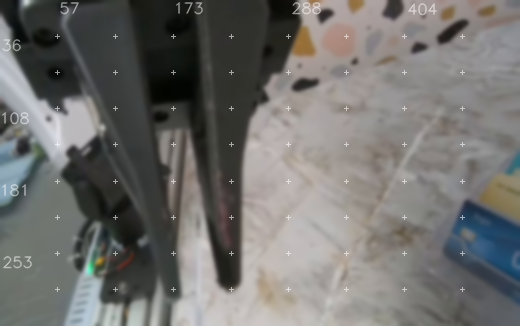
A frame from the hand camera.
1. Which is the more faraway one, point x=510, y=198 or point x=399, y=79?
point x=399, y=79
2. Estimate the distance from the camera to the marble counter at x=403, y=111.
20.6 in
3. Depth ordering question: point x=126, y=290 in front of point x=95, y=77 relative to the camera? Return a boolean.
false
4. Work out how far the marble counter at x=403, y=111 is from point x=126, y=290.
16.7 in
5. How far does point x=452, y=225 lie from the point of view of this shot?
14.1 in
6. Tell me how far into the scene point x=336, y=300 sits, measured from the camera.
13.0 in
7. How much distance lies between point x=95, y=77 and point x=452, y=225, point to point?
14.0 in
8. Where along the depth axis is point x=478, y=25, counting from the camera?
27.4 in
